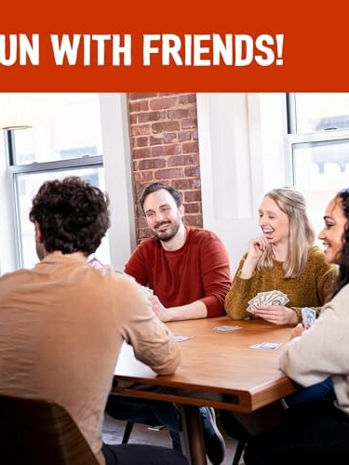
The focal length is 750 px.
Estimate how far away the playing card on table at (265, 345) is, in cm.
267.9
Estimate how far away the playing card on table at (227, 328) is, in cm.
310.0
